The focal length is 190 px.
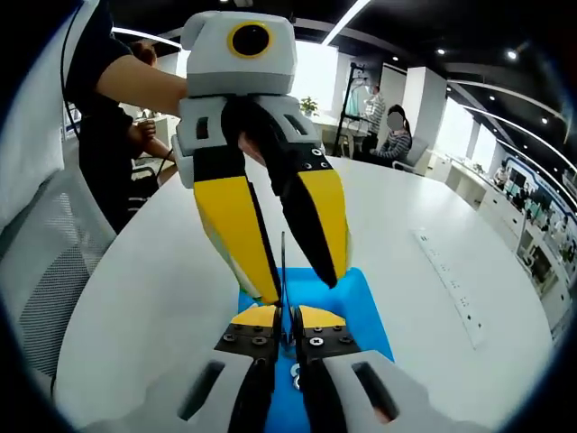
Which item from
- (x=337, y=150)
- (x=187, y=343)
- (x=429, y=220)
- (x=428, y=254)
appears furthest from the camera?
(x=337, y=150)

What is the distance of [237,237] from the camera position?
67mm

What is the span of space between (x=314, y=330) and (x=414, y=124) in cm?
427.6

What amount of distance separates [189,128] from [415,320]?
0.977 ft

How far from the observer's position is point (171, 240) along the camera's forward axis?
0.253 metres

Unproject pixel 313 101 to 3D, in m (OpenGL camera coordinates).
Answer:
(0.385, 1.942, -2.672)

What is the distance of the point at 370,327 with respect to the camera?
0.474ft

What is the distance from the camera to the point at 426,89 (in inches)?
93.85

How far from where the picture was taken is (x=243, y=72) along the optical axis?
0.304 feet

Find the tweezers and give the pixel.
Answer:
[283,263]

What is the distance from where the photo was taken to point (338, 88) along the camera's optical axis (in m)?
3.291

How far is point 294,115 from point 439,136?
15.976ft

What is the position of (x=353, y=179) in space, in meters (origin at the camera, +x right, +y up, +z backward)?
(0.190, 0.119, -0.534)

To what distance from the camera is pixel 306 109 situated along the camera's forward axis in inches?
106.21

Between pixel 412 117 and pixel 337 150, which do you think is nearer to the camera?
pixel 337 150

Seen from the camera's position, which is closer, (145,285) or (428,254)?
(145,285)

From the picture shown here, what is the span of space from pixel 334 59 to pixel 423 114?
218.2cm

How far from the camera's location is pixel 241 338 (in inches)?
2.68
